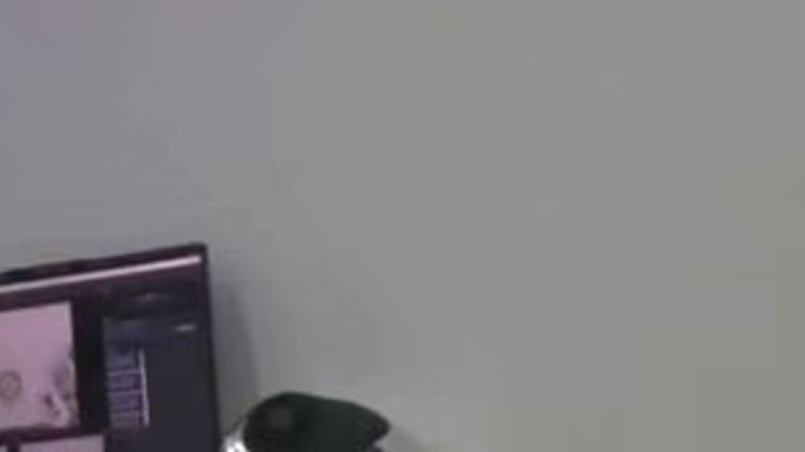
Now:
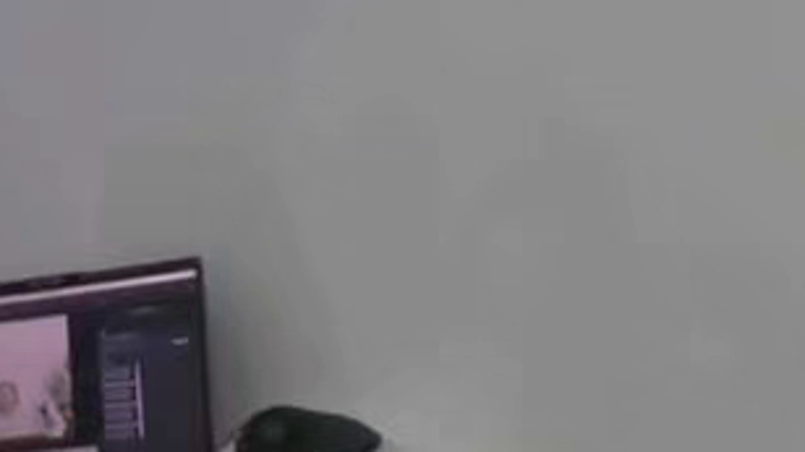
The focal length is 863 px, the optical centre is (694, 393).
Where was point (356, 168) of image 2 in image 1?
[362, 151]
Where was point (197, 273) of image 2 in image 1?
[202, 259]
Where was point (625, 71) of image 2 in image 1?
[635, 50]
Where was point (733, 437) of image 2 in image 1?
[746, 421]
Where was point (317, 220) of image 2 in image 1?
[322, 205]
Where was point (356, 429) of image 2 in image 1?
[365, 416]
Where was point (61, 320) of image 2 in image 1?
[65, 308]
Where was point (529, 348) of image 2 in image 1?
[538, 332]
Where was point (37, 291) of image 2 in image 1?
[42, 278]
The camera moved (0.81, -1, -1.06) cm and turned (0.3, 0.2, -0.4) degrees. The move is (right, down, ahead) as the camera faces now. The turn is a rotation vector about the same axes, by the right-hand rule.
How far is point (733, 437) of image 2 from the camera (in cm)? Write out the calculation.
In image 1: (746, 421)
Lens distortion: small
Corrected for the turn = (746, 421) rotated by (-0.3, -0.2, 0.4) degrees = (743, 426)
Disparity in y = 426 - 437 = -11 px
Pixels from centre = 426 - 393 = 33 px
Depth = (focal length * move down - pixels from centre * move ahead) / disparity = (863 * (-1) - 33 * (-1.06)) / (-11) = (-863 - (-34.98)) / (-11) = -828.02 / (-11) = 75.3 cm
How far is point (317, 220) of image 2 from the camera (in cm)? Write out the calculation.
In image 1: (322, 205)
Lens distortion: small
Corrected for the turn = (322, 205) rotated by (-0.3, -0.2, 0.4) degrees = (320, 207)
Disparity in y = 207 - 220 = -13 px
Pixels from centre = 207 - 393 = -186 px
Depth = (focal length * move down - pixels from centre * move ahead) / disparity = (863 * (-1) - (-186) * (-1.06)) / (-13) = (-863 - 197.16) / (-13) = -1060.16 / (-13) = 81.6 cm
